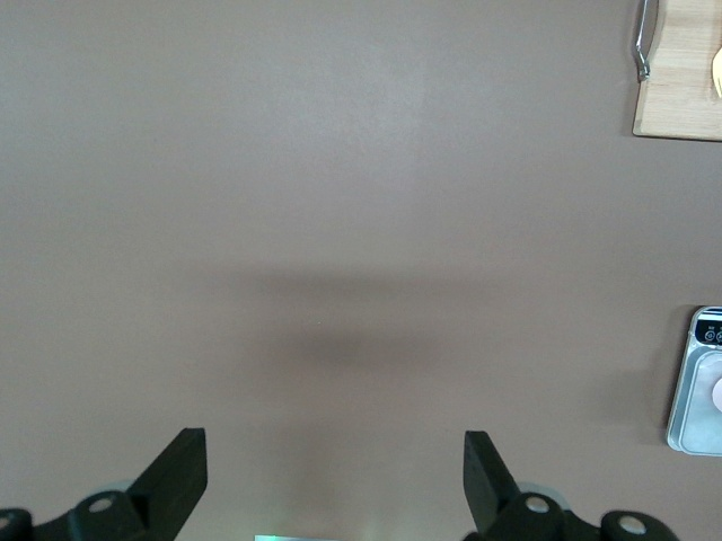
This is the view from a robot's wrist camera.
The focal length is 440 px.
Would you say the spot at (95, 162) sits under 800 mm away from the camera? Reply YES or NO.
YES.
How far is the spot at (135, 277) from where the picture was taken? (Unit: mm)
563
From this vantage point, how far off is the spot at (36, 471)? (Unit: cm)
62.7
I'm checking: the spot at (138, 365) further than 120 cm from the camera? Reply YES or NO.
NO.
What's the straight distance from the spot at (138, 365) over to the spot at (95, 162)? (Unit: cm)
26.8
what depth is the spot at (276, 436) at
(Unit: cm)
60.9
